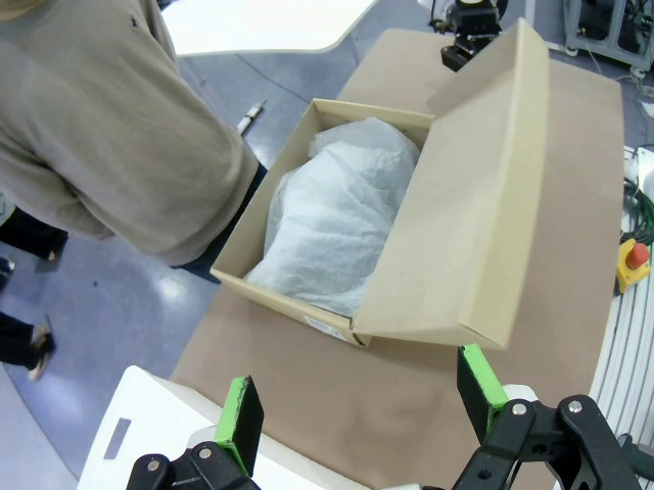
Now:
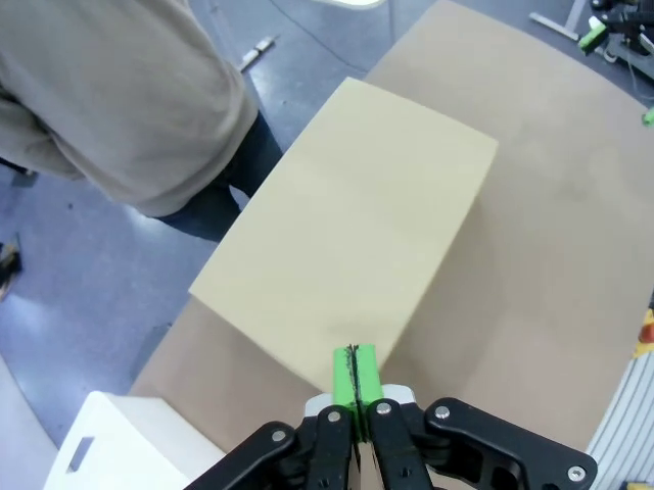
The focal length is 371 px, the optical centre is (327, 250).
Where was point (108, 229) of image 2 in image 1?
[134, 299]
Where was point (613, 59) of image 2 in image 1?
[575, 53]
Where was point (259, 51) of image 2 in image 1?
[250, 118]
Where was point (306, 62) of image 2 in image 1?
[294, 120]
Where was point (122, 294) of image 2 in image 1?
[154, 357]
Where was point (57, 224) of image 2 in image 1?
[84, 301]
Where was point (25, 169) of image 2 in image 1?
[48, 253]
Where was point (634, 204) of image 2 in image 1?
[584, 147]
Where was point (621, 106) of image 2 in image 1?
[558, 73]
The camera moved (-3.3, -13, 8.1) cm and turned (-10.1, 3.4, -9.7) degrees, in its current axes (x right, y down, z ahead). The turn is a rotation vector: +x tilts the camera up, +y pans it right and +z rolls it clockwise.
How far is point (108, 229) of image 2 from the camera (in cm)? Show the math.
Match in image 1: (134, 299)
Lens distortion: too large to triangulate
Estimated depth ≈ 172.2 cm
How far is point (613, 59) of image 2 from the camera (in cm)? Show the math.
Match in image 1: (575, 53)
Lens distortion: too large to triangulate
Estimated depth ≈ 148.7 cm
